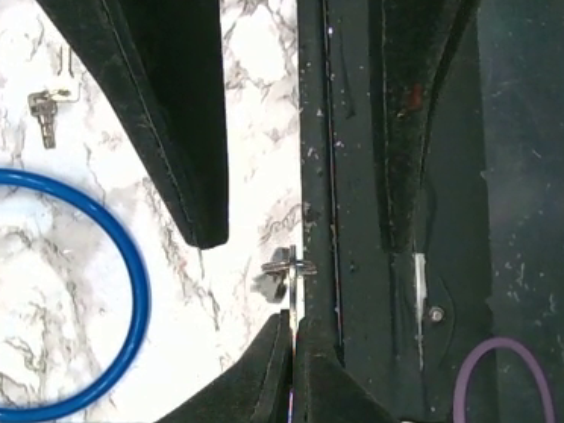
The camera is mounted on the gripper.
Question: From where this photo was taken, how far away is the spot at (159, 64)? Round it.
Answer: 10 cm

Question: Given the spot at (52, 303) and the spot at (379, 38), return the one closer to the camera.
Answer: The spot at (379, 38)

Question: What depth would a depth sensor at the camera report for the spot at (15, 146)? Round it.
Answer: 45 cm

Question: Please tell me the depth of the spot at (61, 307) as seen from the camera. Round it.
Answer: 44 cm

